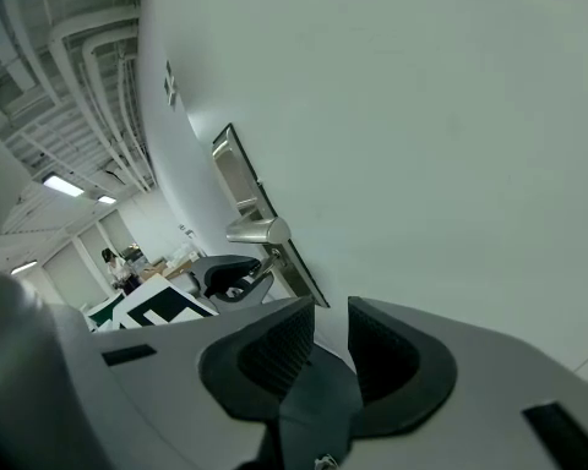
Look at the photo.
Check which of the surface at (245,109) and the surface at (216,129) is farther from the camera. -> the surface at (216,129)
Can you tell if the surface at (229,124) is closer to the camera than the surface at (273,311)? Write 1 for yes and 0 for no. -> 0
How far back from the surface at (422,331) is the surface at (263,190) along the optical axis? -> ~181 millimeters
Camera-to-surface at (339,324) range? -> ~364 millimeters
